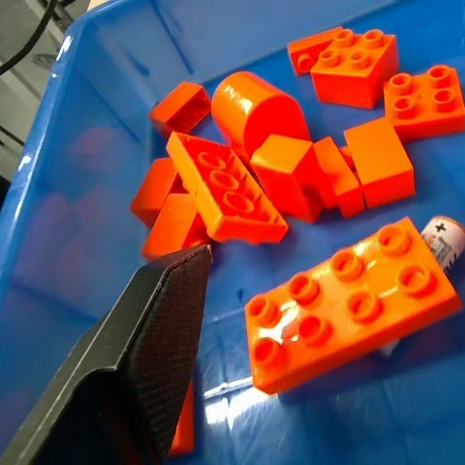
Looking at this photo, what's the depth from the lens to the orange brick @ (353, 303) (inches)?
approx. 4.4 in
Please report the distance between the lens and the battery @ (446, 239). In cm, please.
approx. 11.9 cm
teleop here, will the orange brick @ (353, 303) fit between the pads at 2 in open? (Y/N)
Y
